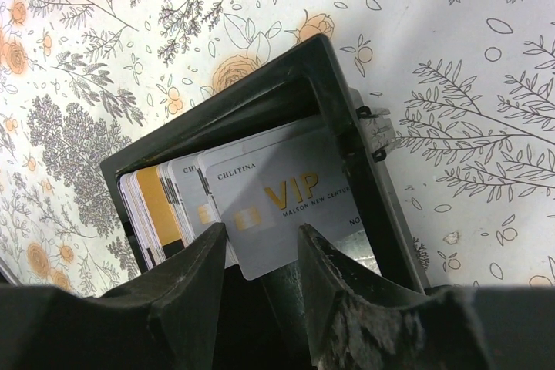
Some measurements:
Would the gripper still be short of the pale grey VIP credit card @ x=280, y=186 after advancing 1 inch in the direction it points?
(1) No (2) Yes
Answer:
(1) No
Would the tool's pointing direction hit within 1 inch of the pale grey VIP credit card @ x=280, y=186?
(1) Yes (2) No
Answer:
(1) Yes
